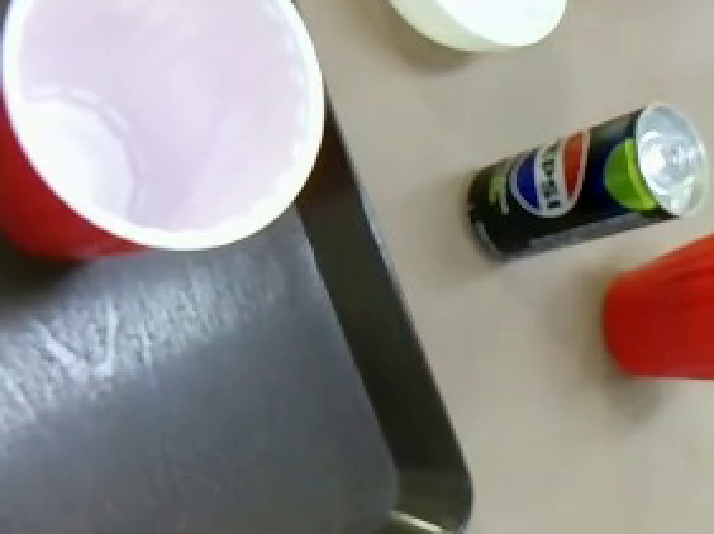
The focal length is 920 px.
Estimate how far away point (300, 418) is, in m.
0.391
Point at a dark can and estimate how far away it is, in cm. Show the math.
Location: (591, 178)
Edges: (573, 136), (602, 235)
Apparent size = √((602 - 573)² + (235 - 136)²) = 103 px
Real size ≈ 4.8 cm
Distance from the camera = focal length × real size / apparent size = 920 × 4.8 / 103 = 42.9 cm
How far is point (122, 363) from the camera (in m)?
0.338
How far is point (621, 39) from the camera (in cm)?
59.7
